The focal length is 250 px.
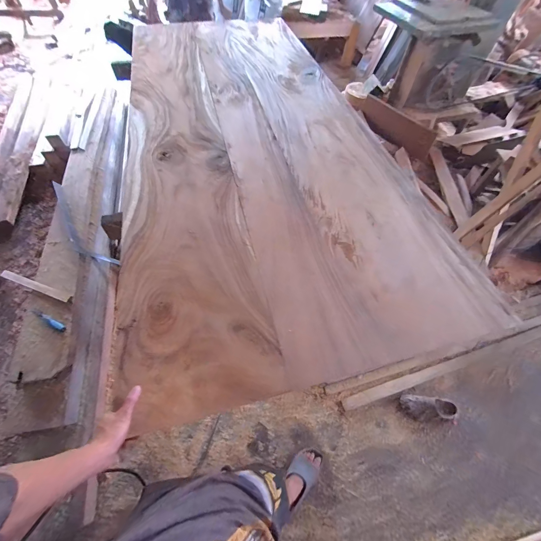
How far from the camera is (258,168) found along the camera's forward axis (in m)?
0.949

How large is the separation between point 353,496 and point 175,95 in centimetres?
201.0

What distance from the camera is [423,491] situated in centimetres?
111.0

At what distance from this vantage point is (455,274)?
701 millimetres

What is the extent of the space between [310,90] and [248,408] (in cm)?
163.9

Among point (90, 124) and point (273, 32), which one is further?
point (90, 124)

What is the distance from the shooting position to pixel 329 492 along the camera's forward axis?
109.5 centimetres

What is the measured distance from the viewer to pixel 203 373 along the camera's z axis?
57.2 centimetres

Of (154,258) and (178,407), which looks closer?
(178,407)

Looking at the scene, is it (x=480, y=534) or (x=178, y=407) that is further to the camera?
(x=480, y=534)

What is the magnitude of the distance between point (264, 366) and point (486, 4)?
2.804m

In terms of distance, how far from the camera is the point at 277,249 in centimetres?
75.9

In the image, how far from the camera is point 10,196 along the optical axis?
1.801 meters

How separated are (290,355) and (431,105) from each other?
2477 mm

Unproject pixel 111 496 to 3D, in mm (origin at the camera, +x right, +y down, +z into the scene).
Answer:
(-679, 969, 1086)

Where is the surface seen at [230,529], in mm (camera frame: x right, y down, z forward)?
(-62, 406, 398)

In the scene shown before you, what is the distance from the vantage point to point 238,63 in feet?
4.748

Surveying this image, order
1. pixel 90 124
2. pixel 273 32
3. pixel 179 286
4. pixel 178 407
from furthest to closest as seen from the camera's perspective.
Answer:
1. pixel 90 124
2. pixel 273 32
3. pixel 179 286
4. pixel 178 407

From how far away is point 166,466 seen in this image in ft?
3.731

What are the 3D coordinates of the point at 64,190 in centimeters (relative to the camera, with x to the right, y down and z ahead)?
(-127.7, -49.7, 157.6)

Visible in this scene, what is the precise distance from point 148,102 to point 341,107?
921mm

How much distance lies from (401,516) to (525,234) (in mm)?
1651

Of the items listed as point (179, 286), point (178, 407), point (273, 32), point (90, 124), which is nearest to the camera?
point (178, 407)
